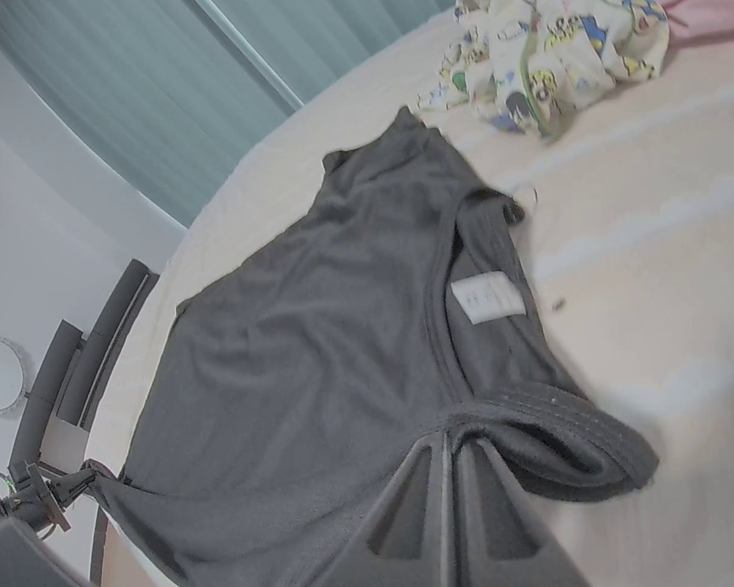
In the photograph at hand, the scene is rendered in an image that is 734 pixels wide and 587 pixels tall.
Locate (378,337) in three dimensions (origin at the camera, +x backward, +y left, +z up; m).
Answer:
(-0.190, -0.007, -0.026)

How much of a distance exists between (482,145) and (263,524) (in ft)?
1.005

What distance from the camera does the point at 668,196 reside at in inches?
4.19

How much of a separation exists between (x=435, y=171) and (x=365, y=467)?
206 mm

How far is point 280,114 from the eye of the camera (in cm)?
161.0

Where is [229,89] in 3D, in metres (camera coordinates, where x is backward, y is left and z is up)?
(-1.516, 0.801, 1.073)

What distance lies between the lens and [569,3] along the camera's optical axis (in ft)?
0.505

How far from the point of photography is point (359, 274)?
234 mm

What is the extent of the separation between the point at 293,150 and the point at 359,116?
24.8cm

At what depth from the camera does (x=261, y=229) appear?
0.503m

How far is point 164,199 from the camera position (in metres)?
2.298

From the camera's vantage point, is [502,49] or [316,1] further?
[316,1]

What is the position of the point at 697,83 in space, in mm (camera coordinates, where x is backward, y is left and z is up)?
(-111, -216, 145)

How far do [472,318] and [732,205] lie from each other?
0.461 feet

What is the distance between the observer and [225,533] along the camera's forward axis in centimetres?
18.4

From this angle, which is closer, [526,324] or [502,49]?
[526,324]

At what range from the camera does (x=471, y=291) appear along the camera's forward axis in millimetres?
148

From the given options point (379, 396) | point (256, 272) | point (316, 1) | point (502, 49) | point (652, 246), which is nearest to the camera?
point (652, 246)

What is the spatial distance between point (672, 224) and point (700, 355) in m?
0.066

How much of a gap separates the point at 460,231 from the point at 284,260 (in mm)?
225

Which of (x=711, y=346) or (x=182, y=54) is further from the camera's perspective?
(x=182, y=54)

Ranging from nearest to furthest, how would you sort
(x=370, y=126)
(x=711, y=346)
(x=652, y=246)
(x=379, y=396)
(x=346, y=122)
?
1. (x=711, y=346)
2. (x=652, y=246)
3. (x=379, y=396)
4. (x=370, y=126)
5. (x=346, y=122)

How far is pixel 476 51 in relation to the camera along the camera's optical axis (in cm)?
22.8
